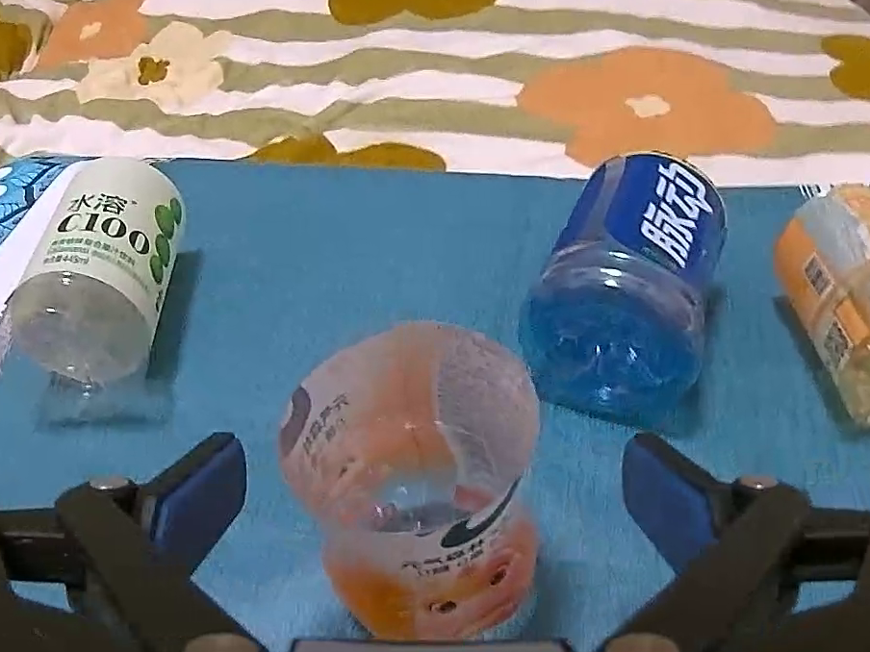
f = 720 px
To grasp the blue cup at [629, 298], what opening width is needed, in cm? 5.9 cm
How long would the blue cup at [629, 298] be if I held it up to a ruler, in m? 0.103 m
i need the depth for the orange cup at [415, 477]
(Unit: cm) 12.6 cm
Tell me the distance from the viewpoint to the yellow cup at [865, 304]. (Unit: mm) 217 mm
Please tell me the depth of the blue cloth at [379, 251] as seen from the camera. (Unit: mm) 336 mm
